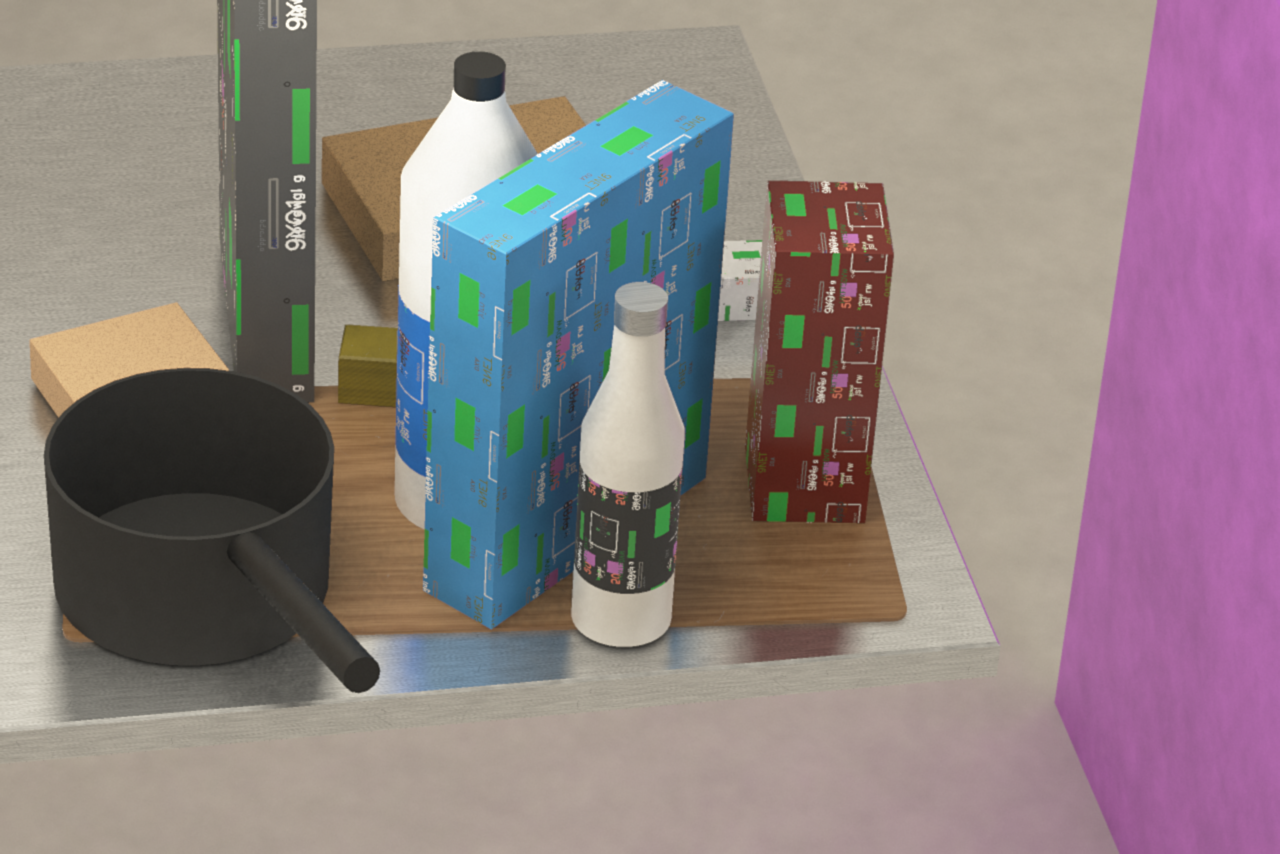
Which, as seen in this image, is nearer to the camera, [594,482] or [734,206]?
[594,482]

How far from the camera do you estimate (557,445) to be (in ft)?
7.848

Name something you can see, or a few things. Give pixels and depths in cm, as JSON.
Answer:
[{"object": "pot", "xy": [195, 485], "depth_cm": 250.3}, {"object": "cube", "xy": [368, 366], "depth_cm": 257.8}]

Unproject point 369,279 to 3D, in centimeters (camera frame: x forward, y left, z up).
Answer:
(271.8, 18.1, 9.9)

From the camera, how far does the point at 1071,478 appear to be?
3761 mm

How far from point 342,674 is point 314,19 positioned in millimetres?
444

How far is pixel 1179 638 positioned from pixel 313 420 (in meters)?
0.961

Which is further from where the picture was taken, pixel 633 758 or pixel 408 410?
pixel 633 758

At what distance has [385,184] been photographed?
8.995ft

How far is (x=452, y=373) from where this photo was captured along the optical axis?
92.04 inches

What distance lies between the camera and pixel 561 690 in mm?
2394

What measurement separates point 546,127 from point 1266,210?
517mm

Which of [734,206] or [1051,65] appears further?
[1051,65]

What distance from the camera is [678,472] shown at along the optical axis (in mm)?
2361

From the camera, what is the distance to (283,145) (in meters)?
2.479

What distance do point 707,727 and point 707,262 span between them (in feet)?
3.493

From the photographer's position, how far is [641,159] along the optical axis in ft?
7.702

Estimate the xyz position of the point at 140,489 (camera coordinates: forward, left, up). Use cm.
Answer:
(249.4, 30.6, -3.8)
